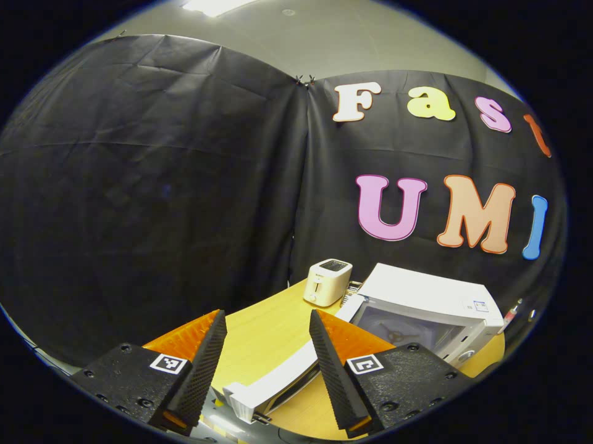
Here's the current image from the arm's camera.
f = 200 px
distance the white toaster at pixel x=328, y=282 to the microwave at pixel x=425, y=302	0.374m
the spot at x=307, y=248 depth from viewpoint	0.964m
the spot at x=266, y=258 to the white toaster at pixel x=328, y=282 depth separation	0.267m
range to the microwave at pixel x=425, y=302	0.318m
the spot at x=380, y=279 compared to the spot at x=288, y=148, nearer	the spot at x=380, y=279
the spot at x=254, y=103 distance to camera	0.734m
